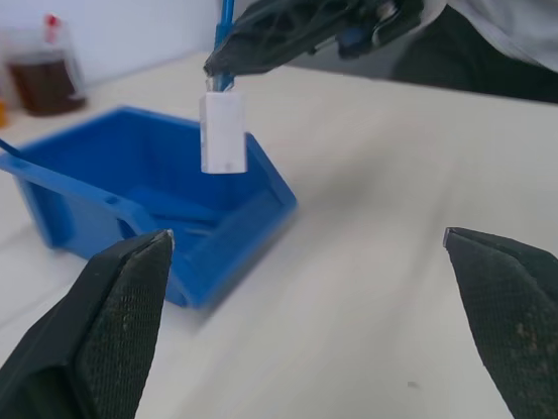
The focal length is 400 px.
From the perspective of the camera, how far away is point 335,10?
0.17 meters

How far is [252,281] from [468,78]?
0.77 metres

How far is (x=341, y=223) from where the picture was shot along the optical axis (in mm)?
338

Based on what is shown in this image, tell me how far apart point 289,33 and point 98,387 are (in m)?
0.15

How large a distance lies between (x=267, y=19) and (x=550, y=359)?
6.11 inches

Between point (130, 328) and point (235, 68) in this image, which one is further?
point (235, 68)

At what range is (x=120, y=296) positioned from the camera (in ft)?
0.23

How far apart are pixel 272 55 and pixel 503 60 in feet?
2.74

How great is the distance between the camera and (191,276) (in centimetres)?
23.4

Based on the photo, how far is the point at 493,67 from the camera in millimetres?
826

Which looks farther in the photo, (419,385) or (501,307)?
(419,385)

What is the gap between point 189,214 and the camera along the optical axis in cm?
34.0

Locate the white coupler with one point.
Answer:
(222, 131)

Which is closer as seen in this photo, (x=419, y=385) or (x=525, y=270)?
(x=525, y=270)

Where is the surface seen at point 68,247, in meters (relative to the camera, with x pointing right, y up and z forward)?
(-0.162, -0.030, 0.304)

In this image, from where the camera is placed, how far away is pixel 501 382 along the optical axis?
78mm

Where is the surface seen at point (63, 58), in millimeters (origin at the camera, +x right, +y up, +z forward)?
(-310, 218, 562)

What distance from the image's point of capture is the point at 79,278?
0.239ft
